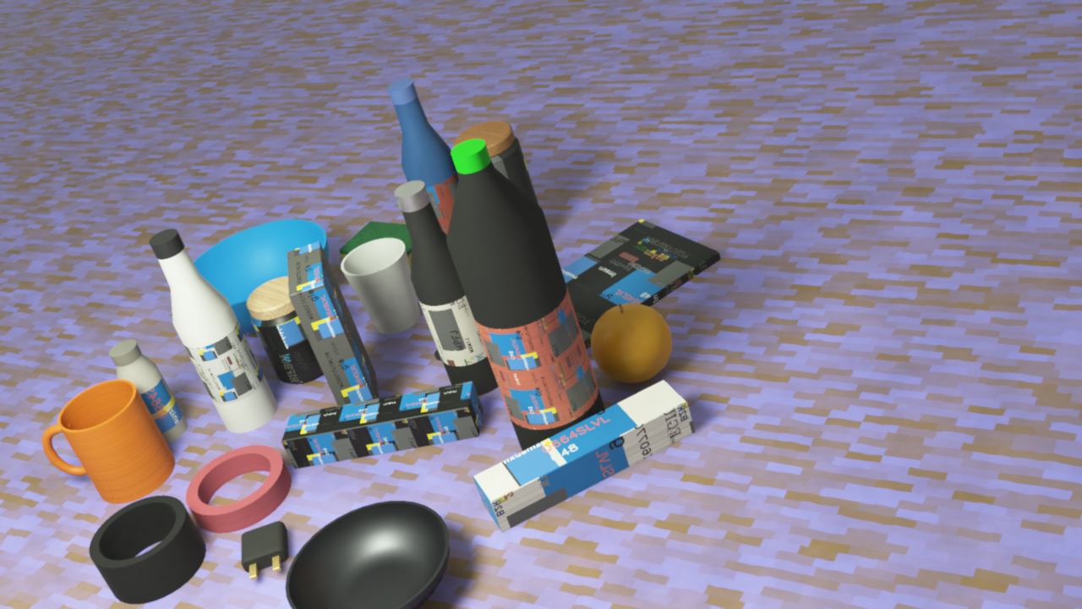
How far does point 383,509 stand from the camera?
1.194 metres

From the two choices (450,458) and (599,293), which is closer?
(450,458)

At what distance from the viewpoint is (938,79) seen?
164.9cm

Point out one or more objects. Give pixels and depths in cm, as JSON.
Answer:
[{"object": "bowl", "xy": [372, 559], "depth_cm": 118.7}]

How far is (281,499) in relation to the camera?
1299 millimetres

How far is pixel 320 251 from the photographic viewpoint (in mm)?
1336

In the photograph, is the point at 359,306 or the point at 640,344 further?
the point at 359,306

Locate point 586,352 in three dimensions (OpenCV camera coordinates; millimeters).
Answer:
(41, 44, 1220)

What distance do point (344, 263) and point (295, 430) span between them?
0.233 meters

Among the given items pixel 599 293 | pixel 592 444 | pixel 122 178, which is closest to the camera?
pixel 592 444

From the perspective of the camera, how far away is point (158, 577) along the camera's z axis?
1.219 meters

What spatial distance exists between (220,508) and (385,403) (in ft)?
0.613

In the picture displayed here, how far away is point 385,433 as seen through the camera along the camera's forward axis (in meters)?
1.306

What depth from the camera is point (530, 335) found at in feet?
3.806

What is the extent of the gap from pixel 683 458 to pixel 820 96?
0.684m

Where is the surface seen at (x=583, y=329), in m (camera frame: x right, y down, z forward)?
(0.045, 0.026, 1.388)

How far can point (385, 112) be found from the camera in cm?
204.2

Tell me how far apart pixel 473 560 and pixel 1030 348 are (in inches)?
20.84
